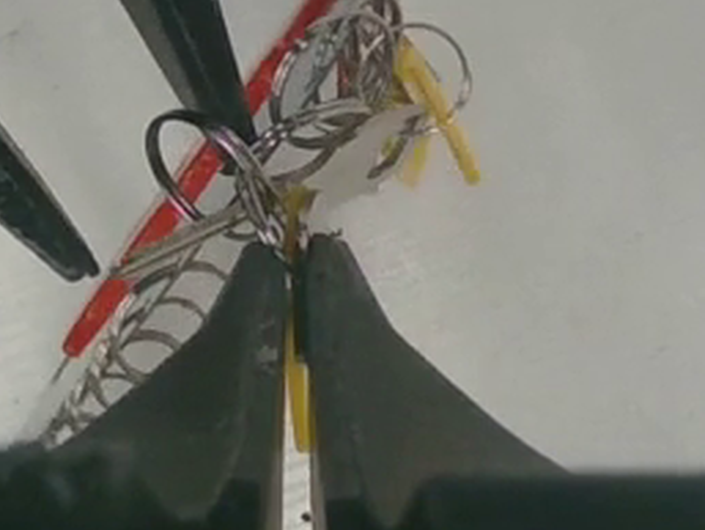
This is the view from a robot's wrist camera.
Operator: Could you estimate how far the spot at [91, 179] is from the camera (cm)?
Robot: Approximately 30.2 cm
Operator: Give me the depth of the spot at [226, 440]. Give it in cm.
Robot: Approximately 8.2 cm
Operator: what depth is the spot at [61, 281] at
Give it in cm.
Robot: Approximately 30.2 cm
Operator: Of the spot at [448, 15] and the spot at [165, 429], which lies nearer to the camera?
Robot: The spot at [165, 429]
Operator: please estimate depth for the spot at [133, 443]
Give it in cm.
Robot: Approximately 8.1 cm
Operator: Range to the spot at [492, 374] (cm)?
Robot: Approximately 31.6 cm
